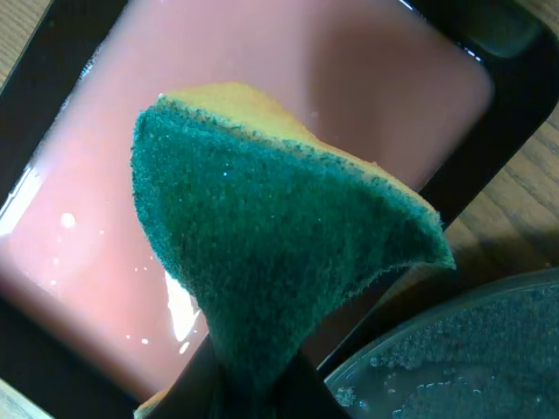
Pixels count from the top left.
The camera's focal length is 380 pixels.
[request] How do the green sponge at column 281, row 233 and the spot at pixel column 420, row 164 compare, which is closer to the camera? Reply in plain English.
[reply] In the depth comparison of the green sponge at column 281, row 233 and the spot at pixel column 420, row 164, the closer one is the green sponge at column 281, row 233.
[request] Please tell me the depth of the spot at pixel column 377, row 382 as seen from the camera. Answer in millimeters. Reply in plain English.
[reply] The camera is separated from the spot at pixel column 377, row 382 by 212 millimeters.
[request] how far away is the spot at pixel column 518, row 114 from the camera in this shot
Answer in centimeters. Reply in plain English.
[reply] Relative to the camera, the spot at pixel column 518, row 114 sits at a depth of 16.8 centimeters.
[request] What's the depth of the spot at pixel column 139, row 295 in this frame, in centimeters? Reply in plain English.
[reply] The camera sees the spot at pixel column 139, row 295 at a depth of 20.9 centimeters.
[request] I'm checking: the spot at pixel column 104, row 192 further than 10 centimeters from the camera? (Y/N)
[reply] Y.
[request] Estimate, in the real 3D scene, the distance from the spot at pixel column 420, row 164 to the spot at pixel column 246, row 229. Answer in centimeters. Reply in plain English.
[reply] The straight-line distance between the spot at pixel column 420, row 164 and the spot at pixel column 246, row 229 is 14.7 centimeters.
